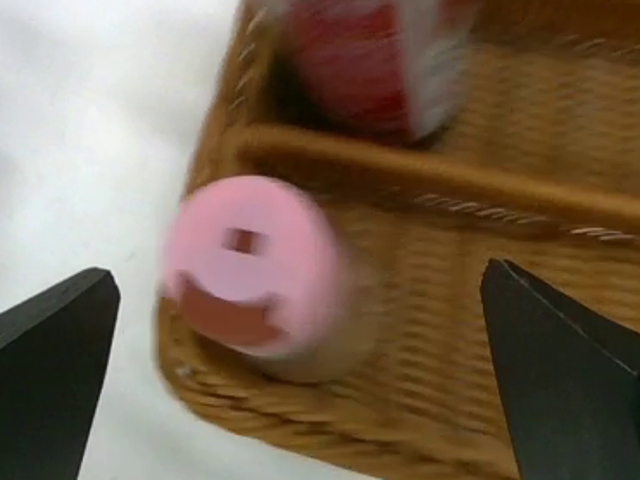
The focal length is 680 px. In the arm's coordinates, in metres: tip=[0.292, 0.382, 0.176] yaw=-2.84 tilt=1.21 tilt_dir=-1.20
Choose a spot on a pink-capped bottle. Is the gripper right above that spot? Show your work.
Pink-capped bottle: pixel (261, 280)
Spot straight below the gripper: (325, 304)
Gap right in the image ≈ -0.015 m
Gap up in the image ≈ 0.006 m
Image right, in the arm's axes = (cos(yaw), sin(yaw)) = (cos(-2.84), sin(-2.84)) = (-0.955, -0.297)
Image up, in the arm's axes = (-sin(yaw), cos(yaw)) = (0.297, -0.955)
Move = gap right * image right + gap up * image up = -0.015 * (-0.955, -0.297) + 0.006 * (0.297, -0.955) = (0.016, -0.001) m
Goal = tip + move = (0.292, 0.382) + (0.016, -0.001) = (0.308, 0.381) m
Distance to move = sqrt(0.016^2 + (-0.001)^2) = 0.016 m
Lined up (within 0.02 m)? 0.016 < 0.02, so yes
